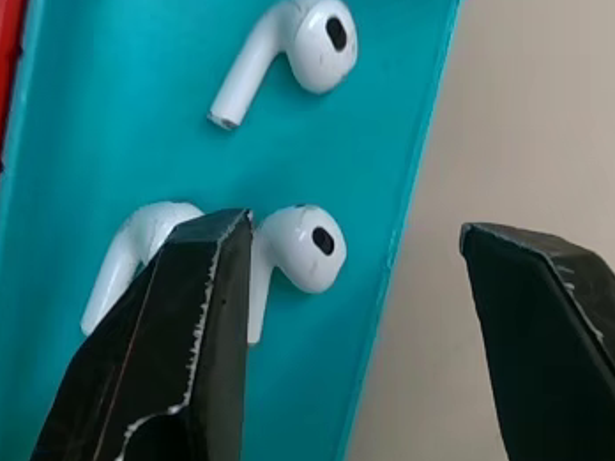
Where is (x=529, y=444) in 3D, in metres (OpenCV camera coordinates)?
(0.026, 0.025, 0.082)

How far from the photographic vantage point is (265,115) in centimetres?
13.0

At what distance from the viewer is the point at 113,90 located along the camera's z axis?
0.122 metres

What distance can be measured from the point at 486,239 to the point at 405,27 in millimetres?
49

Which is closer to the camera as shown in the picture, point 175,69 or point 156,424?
point 156,424

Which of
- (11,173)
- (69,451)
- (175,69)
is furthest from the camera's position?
(175,69)

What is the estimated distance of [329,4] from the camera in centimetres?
11.7

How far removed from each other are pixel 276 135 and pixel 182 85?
2.0cm

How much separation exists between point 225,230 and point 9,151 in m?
0.031

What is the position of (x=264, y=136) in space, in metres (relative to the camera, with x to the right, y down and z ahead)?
(-0.008, -0.018, 0.131)

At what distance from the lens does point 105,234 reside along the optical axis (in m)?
0.128

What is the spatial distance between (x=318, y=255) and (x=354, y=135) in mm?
24

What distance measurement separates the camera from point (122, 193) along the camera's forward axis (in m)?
0.127

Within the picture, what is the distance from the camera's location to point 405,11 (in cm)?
13.0

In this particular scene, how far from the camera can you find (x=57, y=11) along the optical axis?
0.326 ft

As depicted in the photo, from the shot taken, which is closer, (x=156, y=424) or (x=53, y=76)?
(x=156, y=424)

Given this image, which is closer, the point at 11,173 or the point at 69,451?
the point at 69,451

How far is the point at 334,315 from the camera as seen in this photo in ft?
0.458

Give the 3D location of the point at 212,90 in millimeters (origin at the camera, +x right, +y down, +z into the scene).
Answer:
(-17, -26, 128)

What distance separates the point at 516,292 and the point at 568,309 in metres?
0.013

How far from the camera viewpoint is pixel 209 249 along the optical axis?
8.4 cm

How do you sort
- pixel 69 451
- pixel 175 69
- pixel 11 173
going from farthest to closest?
pixel 175 69 → pixel 11 173 → pixel 69 451

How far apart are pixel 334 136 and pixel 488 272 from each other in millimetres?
46
